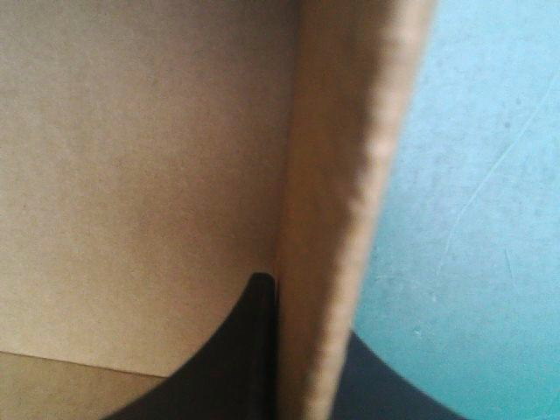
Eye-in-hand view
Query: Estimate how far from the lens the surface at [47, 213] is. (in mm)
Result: 172
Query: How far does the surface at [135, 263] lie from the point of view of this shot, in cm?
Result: 17
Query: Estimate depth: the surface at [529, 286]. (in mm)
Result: 176
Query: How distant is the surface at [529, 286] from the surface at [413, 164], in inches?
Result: 3
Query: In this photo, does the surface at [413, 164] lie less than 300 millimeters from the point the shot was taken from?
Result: Yes
